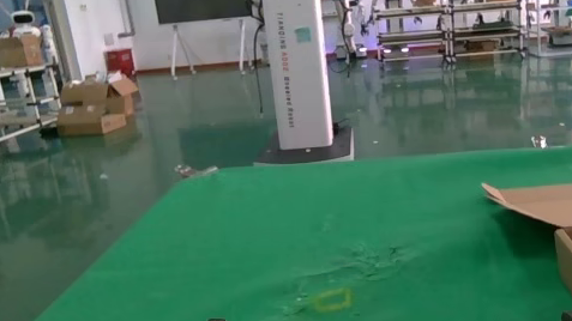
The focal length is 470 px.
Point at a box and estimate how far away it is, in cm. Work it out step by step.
Position in the image: (19, 50)
Edges: (15, 37), (19, 67)
Size in the image = sqrt((19 - 15)^2 + (67 - 37)^2) = 30 px
Real size ≈ 29.3 cm
Distance = focal length * real size / size in the image = 470 * 29.3 / 30 = 459.0 cm
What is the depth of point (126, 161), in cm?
364.9
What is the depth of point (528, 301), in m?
0.480
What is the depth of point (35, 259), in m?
2.384
